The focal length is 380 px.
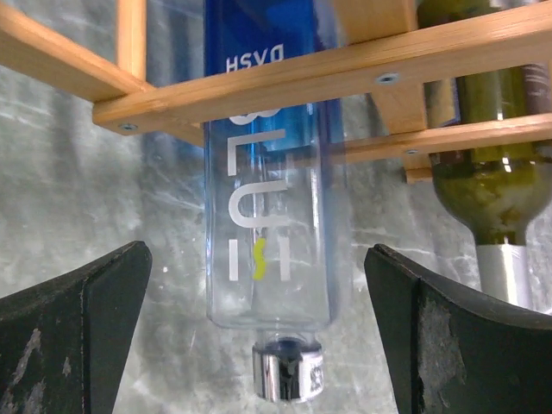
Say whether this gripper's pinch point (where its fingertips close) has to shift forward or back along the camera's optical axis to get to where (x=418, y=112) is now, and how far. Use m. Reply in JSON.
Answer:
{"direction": "forward", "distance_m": 0.029}

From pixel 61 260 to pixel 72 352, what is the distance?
139mm

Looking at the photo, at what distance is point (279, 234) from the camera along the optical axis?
0.16m

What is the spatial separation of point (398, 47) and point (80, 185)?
190 mm

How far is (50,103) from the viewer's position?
0.22 m

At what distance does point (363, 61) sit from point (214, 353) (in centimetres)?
19.6

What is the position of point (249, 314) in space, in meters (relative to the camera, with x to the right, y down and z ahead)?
(-0.012, 0.048, 0.166)

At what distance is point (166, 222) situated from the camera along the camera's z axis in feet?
0.78

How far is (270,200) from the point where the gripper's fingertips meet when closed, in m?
0.03

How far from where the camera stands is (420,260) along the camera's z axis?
317 mm

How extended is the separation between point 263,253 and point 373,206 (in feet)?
0.55

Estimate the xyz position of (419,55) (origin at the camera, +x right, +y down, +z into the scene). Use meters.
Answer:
(0.044, -0.046, 0.113)

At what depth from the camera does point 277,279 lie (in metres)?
0.16

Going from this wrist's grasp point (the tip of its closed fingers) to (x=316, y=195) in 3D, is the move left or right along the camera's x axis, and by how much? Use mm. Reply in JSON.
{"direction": "right", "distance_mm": 25}

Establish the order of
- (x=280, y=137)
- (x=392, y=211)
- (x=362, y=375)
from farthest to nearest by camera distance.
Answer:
(x=392, y=211) > (x=362, y=375) > (x=280, y=137)

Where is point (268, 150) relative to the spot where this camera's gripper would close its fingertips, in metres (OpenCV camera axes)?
(0.004, -0.043, 0.020)

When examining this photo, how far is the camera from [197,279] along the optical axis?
9.47 inches

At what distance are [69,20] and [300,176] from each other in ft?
0.61

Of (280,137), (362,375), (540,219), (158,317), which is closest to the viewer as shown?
(280,137)

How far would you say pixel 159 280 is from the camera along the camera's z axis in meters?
0.23

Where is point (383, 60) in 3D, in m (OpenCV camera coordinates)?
(0.033, -0.046, 0.116)

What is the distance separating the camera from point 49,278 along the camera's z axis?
0.682 ft

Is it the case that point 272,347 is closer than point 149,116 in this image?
No

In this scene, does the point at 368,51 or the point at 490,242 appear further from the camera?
the point at 490,242

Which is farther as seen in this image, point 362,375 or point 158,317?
point 362,375

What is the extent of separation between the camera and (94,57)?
0.428ft

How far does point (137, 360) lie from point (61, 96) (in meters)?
0.17
